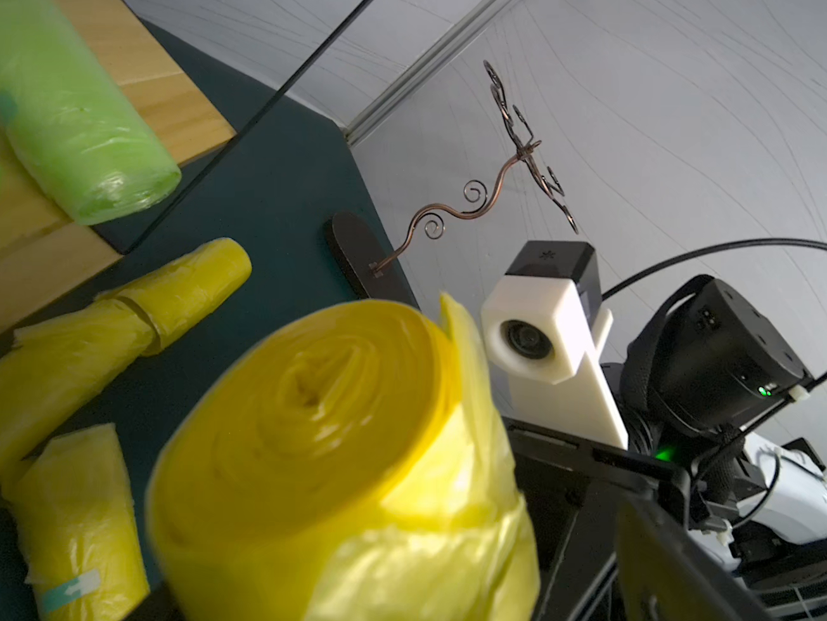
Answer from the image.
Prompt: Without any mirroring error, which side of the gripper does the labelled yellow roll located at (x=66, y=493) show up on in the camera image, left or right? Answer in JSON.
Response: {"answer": "left"}

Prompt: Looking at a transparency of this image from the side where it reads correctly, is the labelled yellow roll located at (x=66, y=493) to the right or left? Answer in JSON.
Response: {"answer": "left"}

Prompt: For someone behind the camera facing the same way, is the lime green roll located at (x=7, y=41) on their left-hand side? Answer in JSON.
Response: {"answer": "yes"}

